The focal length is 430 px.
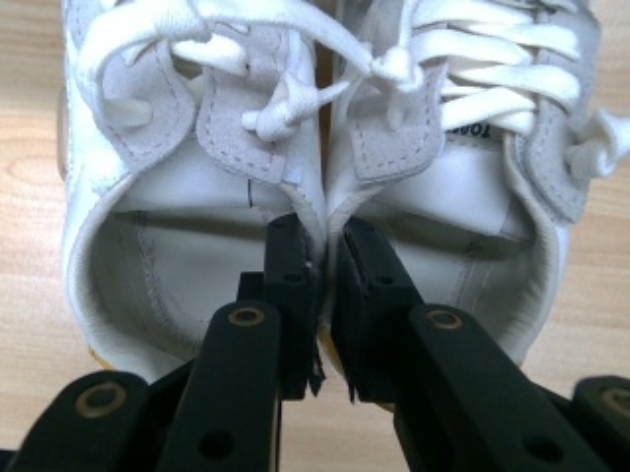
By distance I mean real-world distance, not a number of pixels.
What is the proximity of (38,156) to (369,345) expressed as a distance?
0.17 m

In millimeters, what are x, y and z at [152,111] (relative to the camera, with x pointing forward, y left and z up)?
(85, 33, 26)

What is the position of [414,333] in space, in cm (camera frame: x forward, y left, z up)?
(7.0, -1.6, -1.6)

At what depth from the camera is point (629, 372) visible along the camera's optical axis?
0.663ft

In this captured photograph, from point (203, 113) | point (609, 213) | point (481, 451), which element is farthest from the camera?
point (609, 213)

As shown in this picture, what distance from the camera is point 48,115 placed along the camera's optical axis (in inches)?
6.60

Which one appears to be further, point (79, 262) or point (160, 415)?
point (79, 262)

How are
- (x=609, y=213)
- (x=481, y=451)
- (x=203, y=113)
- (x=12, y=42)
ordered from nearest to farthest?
(x=481, y=451) < (x=203, y=113) < (x=12, y=42) < (x=609, y=213)

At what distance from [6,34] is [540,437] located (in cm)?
21.1

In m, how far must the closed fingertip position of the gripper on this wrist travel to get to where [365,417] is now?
0.13

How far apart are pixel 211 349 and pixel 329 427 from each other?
0.547 feet

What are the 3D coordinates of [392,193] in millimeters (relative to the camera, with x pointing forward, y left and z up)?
(100, -18, 10)

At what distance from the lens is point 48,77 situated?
0.539ft

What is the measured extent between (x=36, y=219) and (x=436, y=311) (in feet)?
0.58

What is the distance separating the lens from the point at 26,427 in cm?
20.0

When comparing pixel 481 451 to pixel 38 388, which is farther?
pixel 38 388

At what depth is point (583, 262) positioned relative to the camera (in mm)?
189

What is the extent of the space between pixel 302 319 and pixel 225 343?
0.057ft

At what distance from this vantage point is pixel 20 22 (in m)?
0.16

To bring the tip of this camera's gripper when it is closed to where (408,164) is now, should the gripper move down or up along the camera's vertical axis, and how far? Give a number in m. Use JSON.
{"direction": "up", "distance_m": 0.021}

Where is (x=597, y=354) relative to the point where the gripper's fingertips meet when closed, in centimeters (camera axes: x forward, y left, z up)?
(8.7, -12.5, -4.7)

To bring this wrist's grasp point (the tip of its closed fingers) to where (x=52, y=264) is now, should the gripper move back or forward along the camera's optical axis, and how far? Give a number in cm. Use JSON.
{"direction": "forward", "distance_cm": 6.9}

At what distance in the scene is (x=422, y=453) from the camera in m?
0.07

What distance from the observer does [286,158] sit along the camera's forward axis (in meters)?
0.09

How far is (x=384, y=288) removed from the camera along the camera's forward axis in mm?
76

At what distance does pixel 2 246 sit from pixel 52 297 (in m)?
0.03

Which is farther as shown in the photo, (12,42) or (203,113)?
(12,42)
